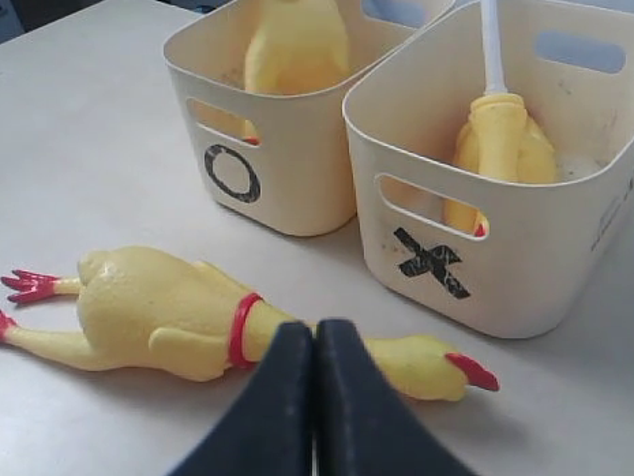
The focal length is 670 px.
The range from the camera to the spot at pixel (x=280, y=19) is 20.9 in.
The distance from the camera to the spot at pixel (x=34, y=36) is 36.9 in.
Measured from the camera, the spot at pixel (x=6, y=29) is 67.5 in away.
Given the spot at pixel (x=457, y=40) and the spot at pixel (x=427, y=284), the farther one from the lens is the spot at pixel (x=457, y=40).
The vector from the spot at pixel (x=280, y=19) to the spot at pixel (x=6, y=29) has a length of 57.5 in.
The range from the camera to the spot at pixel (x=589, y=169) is 23.2 in.
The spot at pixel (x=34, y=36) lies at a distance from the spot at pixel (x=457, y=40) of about 25.9 in.
